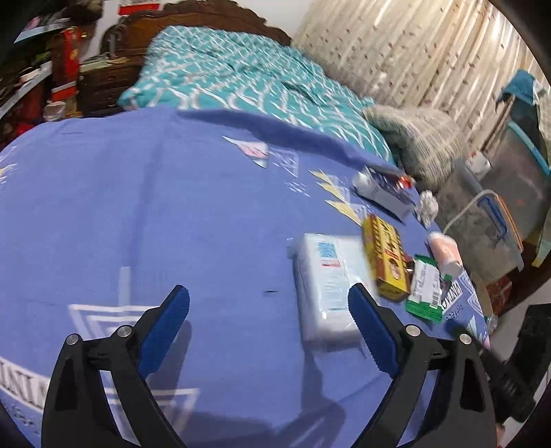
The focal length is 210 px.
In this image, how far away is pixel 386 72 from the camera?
103.2cm

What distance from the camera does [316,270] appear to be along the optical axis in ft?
0.582

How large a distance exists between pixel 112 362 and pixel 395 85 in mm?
1725

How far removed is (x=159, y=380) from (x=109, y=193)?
188mm

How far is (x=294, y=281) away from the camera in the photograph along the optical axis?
19.5 cm

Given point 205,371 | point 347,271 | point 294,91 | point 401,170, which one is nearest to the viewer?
point 205,371

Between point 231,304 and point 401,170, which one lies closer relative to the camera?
point 231,304

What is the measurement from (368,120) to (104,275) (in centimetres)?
96.7

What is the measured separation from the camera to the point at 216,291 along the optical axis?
16.3cm

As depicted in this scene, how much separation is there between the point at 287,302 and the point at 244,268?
4.8 cm

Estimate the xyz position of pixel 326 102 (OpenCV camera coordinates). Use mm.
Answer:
(265, -612, 839)

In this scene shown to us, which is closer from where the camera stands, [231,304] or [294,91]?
[231,304]

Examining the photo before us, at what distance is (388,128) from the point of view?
656 millimetres

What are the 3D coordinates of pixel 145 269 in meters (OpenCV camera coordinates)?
(-0.102, 0.031, 0.150)

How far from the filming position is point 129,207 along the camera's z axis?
0.582 feet

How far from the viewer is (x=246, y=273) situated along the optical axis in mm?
183

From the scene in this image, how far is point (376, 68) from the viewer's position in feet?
3.482

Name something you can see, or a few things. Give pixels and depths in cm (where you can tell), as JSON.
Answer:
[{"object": "white-and-dark box", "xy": [382, 187], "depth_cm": 33.6}, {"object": "blue bedsheet", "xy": [172, 224], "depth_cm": 18.6}, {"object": "white tissue pack", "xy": [327, 286], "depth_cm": 16.7}, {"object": "pink cup", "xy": [444, 248], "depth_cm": 30.3}, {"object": "wooden headboard", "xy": [206, 13]}, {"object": "grey pillow", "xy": [419, 137], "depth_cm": 55.3}]
